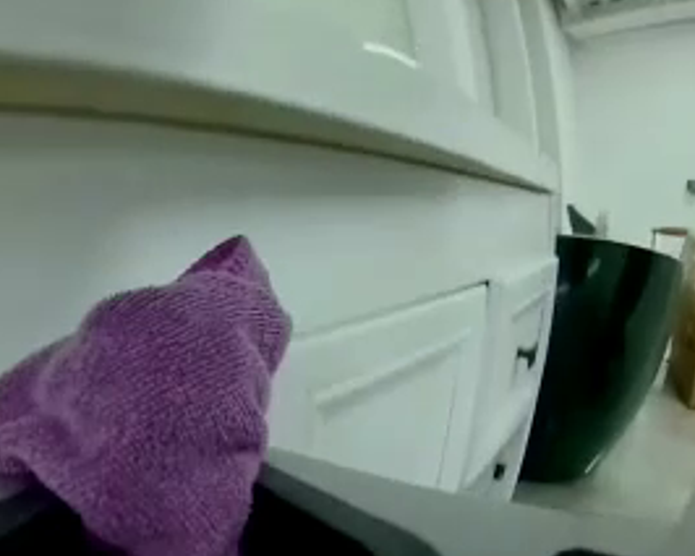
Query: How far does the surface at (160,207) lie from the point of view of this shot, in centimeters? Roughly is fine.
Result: 12 centimeters.
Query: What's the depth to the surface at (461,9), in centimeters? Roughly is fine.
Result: 161 centimeters.
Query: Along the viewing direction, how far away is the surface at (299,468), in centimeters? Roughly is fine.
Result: 9 centimeters.
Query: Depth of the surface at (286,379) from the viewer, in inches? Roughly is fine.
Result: 7 inches.
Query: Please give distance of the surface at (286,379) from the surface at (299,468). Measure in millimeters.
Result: 95 millimeters.
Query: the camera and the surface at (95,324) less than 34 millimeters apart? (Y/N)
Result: N.
